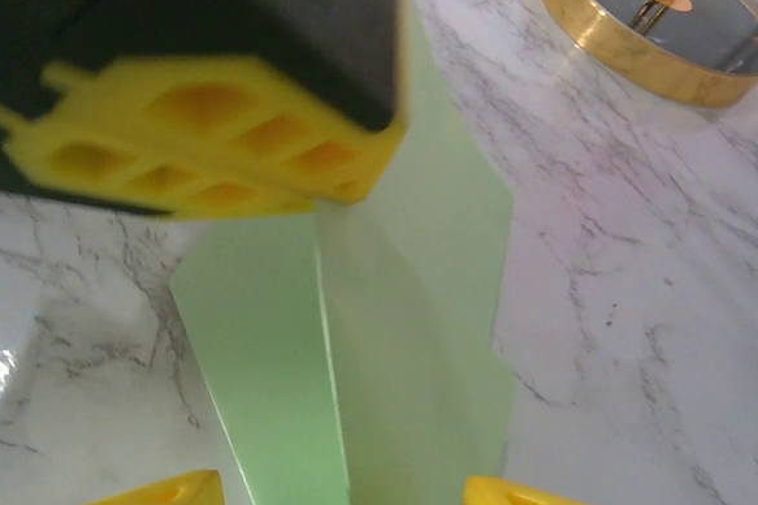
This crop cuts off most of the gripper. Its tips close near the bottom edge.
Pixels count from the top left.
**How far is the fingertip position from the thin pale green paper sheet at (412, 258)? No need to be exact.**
11 centimeters

